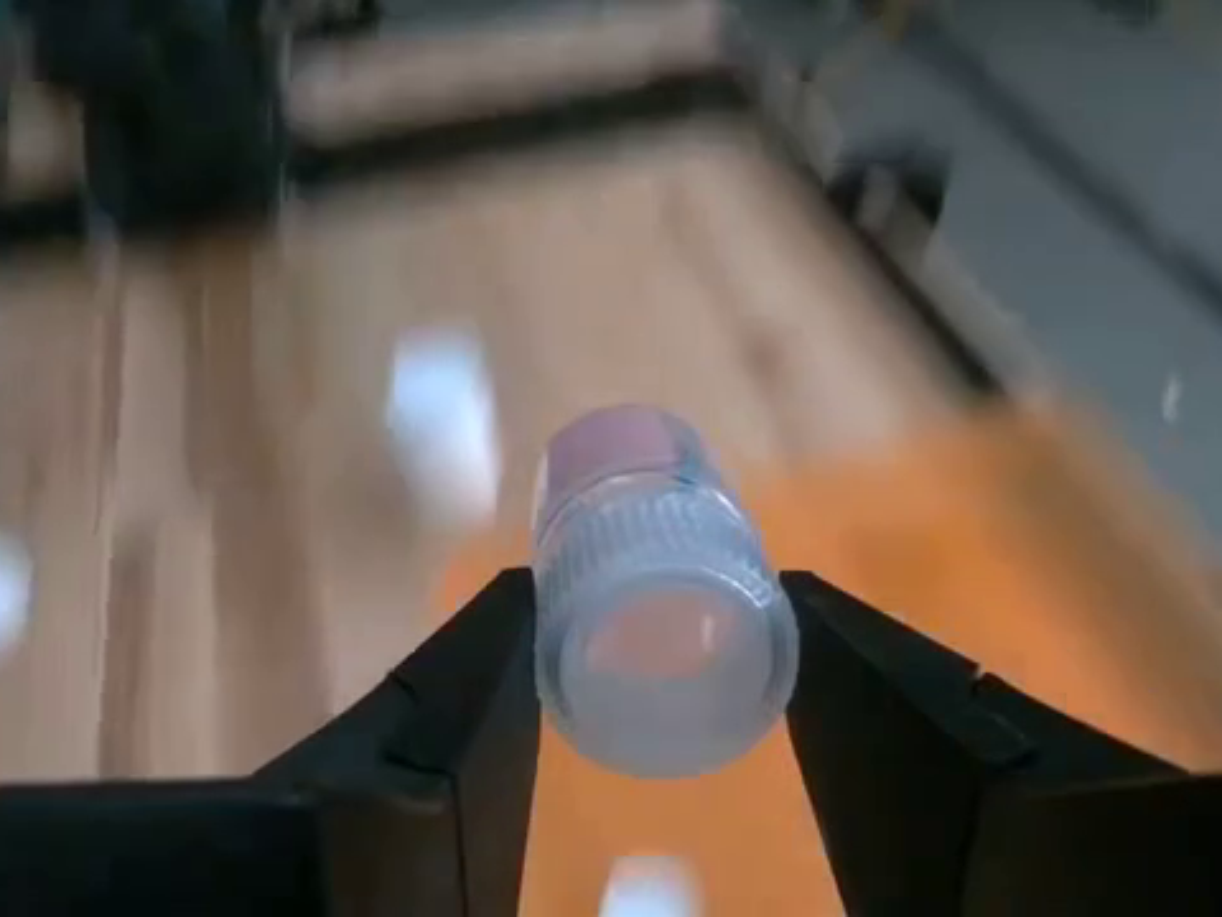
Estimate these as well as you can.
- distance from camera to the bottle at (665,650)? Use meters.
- 0.085 meters.
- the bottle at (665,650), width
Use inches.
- 1.0 inches.
